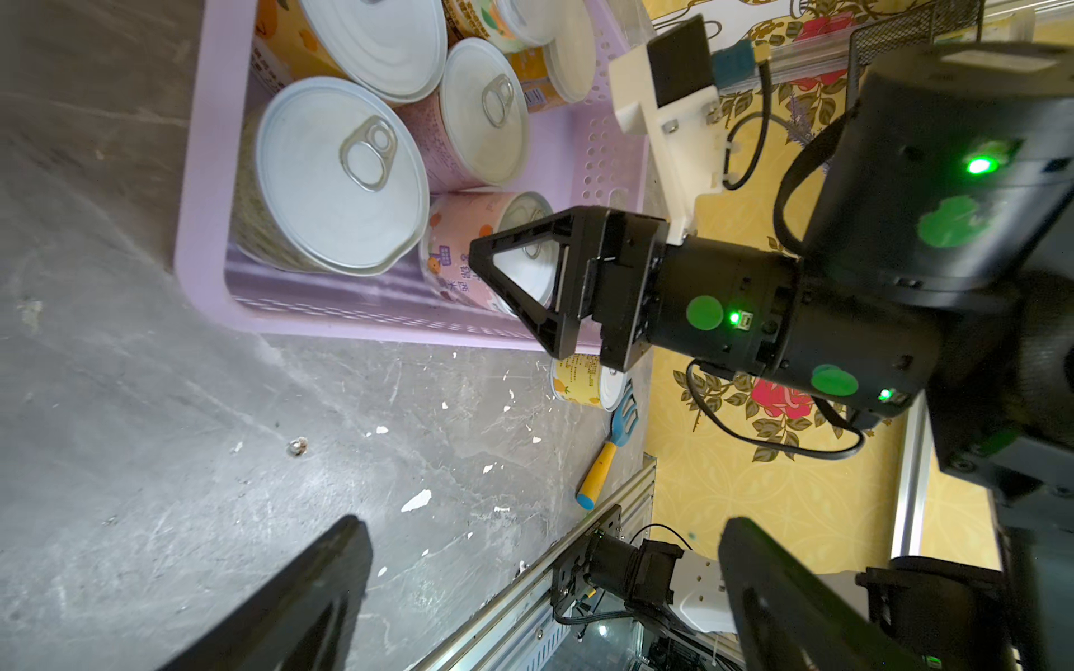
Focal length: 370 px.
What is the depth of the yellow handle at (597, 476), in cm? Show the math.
Physical size ≈ 10.2 cm
Endpoints: (582, 506), (614, 443)
Size in the image = √((614 - 582)² + (506 - 443)²) = 71 px
Depth = focal length × physical size / size in the image = 370 × 10.2 / 71 = 53.2 cm
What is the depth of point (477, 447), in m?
0.336
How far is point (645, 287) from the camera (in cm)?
16.6
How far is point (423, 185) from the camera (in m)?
0.192
